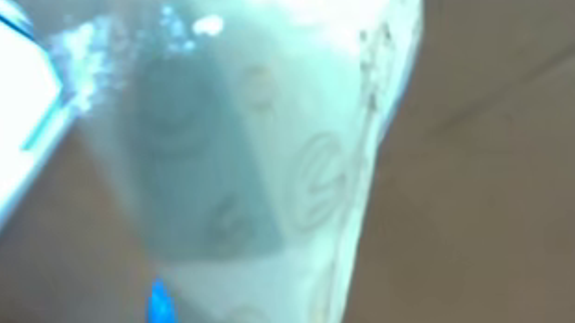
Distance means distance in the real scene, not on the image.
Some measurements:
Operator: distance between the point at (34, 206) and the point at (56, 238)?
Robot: Approximately 2.3 centimetres.
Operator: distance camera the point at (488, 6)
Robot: It's roughly 26.4 centimetres from the lens.
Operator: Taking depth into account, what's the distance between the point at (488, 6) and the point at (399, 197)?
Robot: That's roughly 13.8 centimetres.
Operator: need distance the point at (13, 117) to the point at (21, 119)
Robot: Estimated: 0.4 centimetres.
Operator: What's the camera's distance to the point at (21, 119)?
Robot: Its depth is about 28.7 centimetres.
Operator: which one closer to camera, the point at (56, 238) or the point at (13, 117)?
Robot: The point at (13, 117) is closest.
